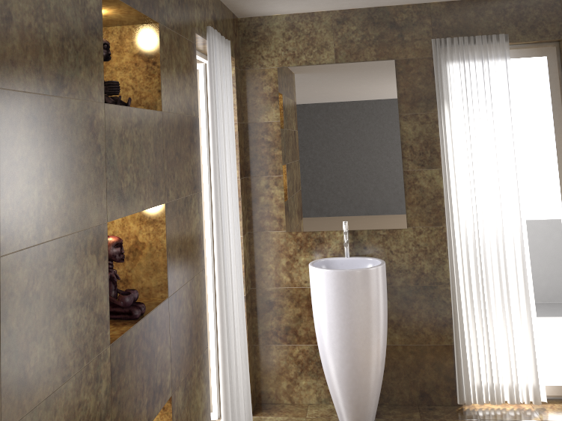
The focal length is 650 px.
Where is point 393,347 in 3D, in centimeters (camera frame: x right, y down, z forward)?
(69, 82, 432)

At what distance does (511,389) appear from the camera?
420 cm

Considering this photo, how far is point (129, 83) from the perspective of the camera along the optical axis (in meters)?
2.52

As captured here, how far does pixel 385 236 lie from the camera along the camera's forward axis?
4252 mm

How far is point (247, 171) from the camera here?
14.2ft

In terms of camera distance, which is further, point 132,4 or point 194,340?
point 194,340

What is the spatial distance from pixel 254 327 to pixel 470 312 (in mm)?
1345

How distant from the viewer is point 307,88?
420 cm

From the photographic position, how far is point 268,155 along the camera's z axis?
429 cm

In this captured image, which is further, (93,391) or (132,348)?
(132,348)

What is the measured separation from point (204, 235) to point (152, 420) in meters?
1.84

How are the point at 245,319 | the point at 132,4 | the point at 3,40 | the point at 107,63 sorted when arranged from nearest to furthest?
the point at 3,40
the point at 132,4
the point at 107,63
the point at 245,319

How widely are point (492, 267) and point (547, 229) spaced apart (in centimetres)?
280

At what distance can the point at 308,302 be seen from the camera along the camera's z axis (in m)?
4.36

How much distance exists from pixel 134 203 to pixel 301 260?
224cm

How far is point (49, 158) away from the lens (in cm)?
160

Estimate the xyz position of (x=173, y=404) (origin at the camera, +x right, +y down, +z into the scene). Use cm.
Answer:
(-41, 72, 265)

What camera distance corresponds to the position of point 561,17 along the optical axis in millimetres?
3970

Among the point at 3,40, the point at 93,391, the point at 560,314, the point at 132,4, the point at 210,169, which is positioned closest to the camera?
the point at 3,40

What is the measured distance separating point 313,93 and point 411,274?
129cm

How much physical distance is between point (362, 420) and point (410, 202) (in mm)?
1289

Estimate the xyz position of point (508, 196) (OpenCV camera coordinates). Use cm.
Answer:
(140, -10, 410)

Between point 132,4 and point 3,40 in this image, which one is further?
point 132,4
